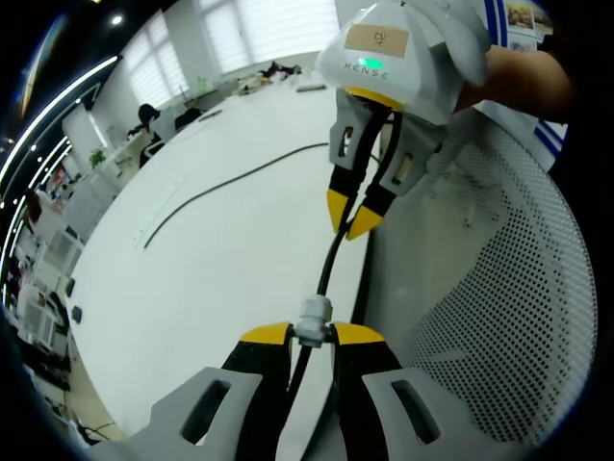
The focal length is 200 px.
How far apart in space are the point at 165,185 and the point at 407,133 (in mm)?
735

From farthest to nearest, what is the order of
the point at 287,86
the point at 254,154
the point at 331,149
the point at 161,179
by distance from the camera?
1. the point at 287,86
2. the point at 161,179
3. the point at 254,154
4. the point at 331,149

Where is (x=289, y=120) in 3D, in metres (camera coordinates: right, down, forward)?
(-0.065, -0.396, 0.660)

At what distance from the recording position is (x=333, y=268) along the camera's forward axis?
291mm

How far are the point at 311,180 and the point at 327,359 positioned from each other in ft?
1.101

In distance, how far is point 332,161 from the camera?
6.23 inches

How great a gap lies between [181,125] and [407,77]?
1625 mm

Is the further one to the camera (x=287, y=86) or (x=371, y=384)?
(x=287, y=86)

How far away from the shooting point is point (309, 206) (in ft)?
1.232

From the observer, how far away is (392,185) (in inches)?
5.33

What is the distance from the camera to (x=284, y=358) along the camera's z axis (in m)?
0.074

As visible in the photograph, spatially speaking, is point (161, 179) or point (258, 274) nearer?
point (258, 274)

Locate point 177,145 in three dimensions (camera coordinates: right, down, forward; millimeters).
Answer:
(-656, -429, 816)

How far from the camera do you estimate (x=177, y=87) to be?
1.935 metres

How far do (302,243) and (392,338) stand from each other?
0.198m

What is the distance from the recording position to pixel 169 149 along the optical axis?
2.702 ft

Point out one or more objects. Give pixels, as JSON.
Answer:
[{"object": "white perforated panel", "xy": [499, 289]}]

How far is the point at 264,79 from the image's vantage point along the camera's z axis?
3.946ft
